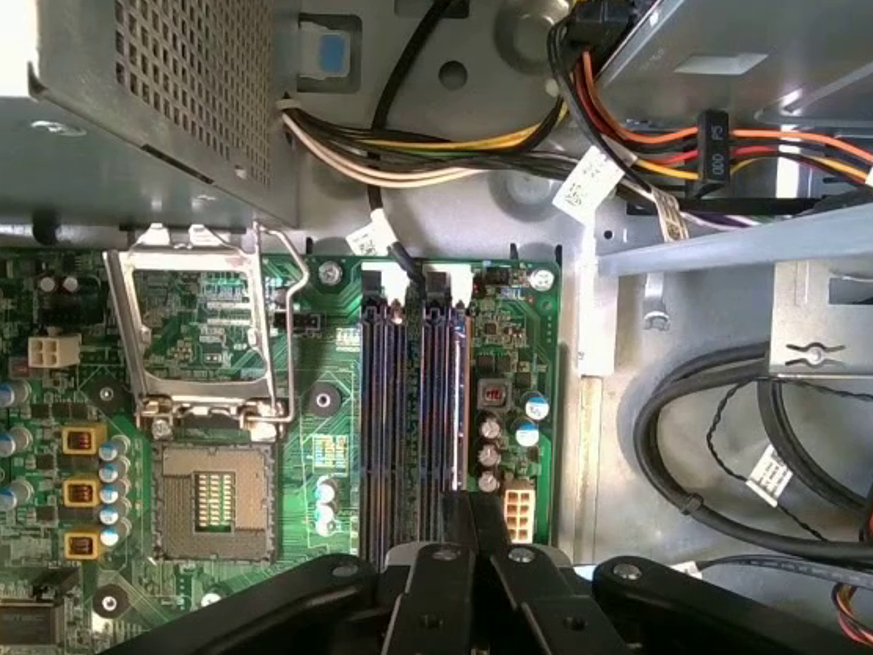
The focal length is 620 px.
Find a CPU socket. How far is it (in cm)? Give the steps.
Position in the image: (215, 500)
Edges: (154, 503), (272, 503)
Size in the image = 272 - 154 = 118 px
True size ≈ 4.1 cm
Depth = focal length × true size / size in the image = 620 × 4.1 / 118 = 21.5 cm
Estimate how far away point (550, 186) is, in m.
0.219
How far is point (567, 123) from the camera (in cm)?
20.9
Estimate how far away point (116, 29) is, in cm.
8.6
